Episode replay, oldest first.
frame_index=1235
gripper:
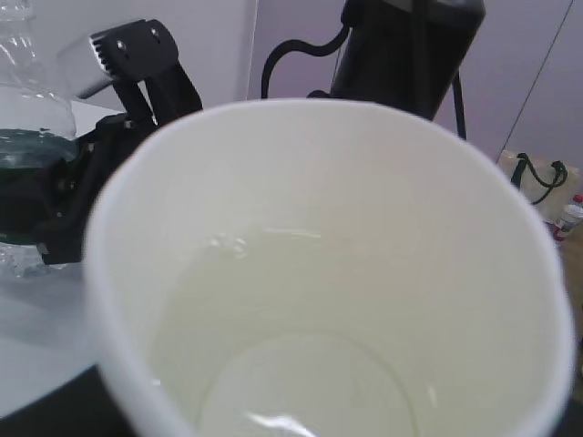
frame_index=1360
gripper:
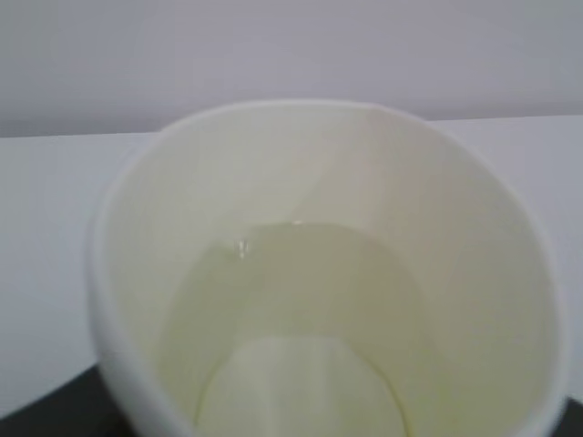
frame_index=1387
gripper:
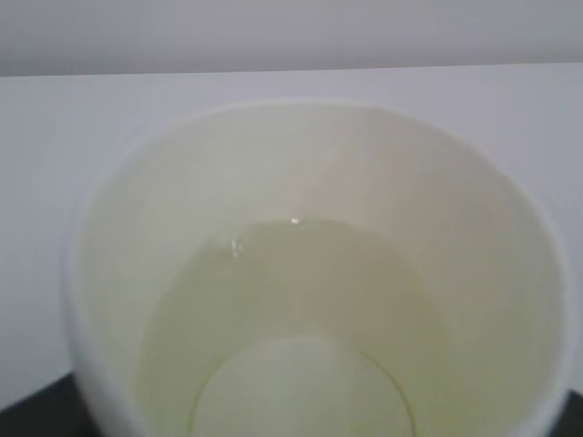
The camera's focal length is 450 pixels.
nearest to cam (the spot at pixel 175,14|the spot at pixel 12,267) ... spot at pixel 12,267
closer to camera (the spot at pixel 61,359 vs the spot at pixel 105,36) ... spot at pixel 61,359
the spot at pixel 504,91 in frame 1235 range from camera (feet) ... 6
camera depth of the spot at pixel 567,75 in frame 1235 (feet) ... 6
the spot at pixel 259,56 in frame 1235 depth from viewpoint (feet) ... 5
